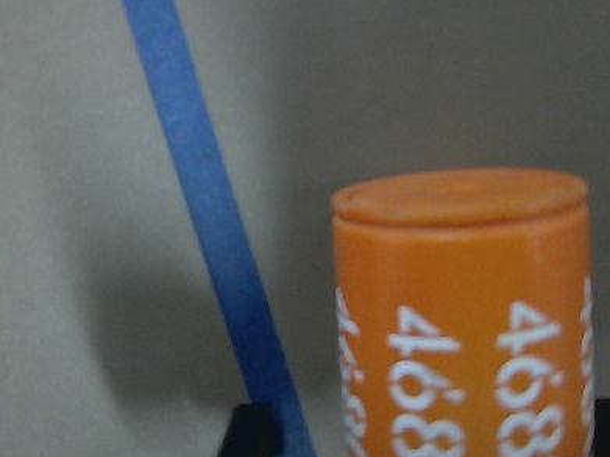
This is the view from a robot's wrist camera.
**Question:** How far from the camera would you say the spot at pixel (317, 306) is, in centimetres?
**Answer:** 16.3 cm from the camera.

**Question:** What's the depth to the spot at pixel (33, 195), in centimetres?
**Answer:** It's about 15.8 cm away.

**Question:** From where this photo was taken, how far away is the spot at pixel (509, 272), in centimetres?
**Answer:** It's roughly 11.2 cm from the lens.

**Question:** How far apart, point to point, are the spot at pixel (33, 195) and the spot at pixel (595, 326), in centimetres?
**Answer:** Close to 12.7 cm.

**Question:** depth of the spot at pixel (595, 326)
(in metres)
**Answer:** 0.163 m.

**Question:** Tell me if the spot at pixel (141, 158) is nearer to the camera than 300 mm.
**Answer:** Yes

